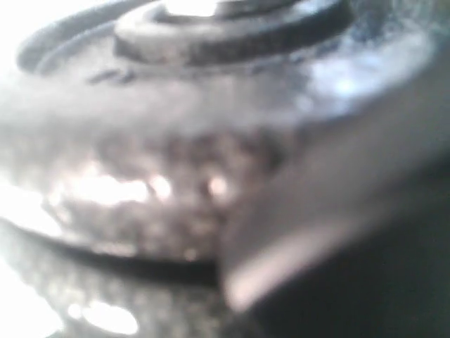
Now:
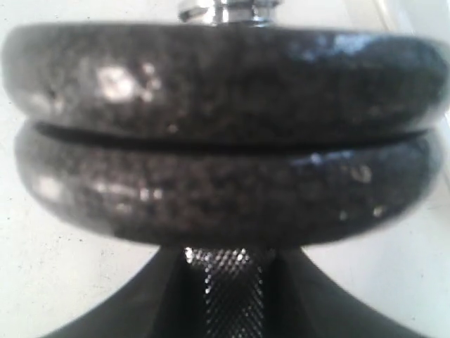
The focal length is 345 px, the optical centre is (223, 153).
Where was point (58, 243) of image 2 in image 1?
out of view
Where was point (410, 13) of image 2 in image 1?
out of view
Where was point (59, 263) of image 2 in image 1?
out of view
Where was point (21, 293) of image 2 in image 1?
out of view
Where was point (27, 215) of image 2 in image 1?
out of view
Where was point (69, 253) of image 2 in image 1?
out of view
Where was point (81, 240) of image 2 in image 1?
out of view
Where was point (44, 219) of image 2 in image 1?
out of view
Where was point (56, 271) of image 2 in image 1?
out of view
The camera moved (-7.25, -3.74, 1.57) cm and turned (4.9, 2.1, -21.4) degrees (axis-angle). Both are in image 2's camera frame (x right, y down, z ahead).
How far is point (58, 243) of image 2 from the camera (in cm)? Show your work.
In image 1: out of view, so can't triangulate
Depth ≈ 17.2 cm
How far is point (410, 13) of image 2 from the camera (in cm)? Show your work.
In image 1: out of view, so can't triangulate
Depth ≈ 22.6 cm
